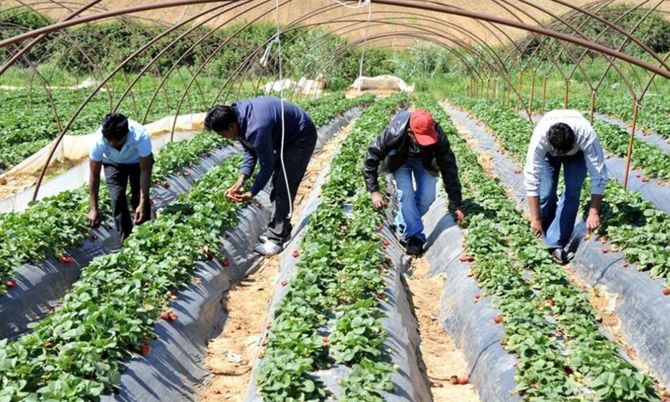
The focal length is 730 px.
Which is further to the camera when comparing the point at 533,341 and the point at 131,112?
the point at 131,112

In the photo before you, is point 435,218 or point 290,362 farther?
point 435,218

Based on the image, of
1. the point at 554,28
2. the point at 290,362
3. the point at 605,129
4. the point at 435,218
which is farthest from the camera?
the point at 554,28

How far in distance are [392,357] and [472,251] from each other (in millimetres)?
2497

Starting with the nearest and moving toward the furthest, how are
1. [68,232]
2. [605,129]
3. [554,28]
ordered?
[68,232] → [605,129] → [554,28]

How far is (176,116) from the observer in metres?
13.8

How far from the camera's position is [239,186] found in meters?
7.83

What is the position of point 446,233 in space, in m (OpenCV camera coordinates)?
(1.27, 0.37, 8.37)

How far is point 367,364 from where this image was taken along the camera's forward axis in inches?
179

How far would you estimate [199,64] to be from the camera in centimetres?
3766

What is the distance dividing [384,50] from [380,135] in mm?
41221

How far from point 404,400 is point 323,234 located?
3189mm

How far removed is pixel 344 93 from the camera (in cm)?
3506

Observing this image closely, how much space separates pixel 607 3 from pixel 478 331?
11.1 metres

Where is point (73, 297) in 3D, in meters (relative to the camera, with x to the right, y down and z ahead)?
(-1.92, 0.71, 5.39)

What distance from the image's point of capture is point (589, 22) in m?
30.5

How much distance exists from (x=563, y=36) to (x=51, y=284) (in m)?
4.93

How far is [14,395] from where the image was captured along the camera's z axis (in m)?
3.98

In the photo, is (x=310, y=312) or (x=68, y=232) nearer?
(x=310, y=312)

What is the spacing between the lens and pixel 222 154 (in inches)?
533

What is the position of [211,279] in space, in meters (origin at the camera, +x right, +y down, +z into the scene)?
(-1.17, 0.75, 6.95)

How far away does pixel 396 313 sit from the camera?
5929mm

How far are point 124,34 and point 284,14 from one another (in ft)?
57.1
